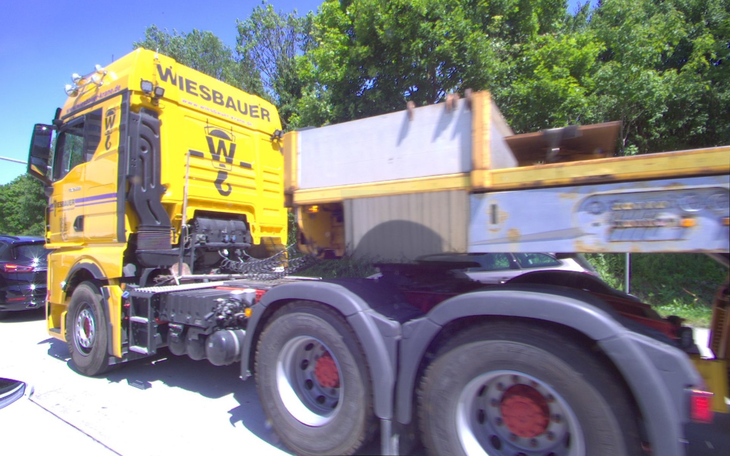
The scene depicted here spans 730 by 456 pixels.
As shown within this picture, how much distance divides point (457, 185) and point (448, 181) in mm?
67

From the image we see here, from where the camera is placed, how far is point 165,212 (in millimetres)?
4313

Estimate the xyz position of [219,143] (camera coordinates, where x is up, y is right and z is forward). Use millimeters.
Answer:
(1169, -1932, 4942)

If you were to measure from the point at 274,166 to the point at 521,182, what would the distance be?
4529 mm

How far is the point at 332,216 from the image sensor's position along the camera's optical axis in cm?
284

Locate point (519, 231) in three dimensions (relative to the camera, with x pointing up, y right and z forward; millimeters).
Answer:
(16, 847, 2054)

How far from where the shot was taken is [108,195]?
161 inches

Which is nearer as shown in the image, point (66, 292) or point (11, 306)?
point (66, 292)

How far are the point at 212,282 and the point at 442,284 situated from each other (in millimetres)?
3307

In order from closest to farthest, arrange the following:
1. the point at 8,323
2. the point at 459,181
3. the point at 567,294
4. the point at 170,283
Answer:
the point at 459,181, the point at 567,294, the point at 170,283, the point at 8,323

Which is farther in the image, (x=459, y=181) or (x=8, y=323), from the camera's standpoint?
(x=8, y=323)

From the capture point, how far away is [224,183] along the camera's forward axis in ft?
16.3

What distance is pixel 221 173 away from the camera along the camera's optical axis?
4919 millimetres

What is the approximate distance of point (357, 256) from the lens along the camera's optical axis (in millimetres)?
2855

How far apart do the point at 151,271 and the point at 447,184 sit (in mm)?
3647

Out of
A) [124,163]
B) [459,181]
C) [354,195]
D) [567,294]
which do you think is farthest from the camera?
[124,163]

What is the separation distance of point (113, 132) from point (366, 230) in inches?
126

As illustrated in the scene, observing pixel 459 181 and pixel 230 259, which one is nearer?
pixel 459 181

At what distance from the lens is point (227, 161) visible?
5073mm

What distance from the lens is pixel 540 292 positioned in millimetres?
3270

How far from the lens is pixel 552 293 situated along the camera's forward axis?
10.6 ft

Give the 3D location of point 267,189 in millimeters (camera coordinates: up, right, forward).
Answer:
(662, -1471, 5573)

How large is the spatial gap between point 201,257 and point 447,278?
3.17 metres
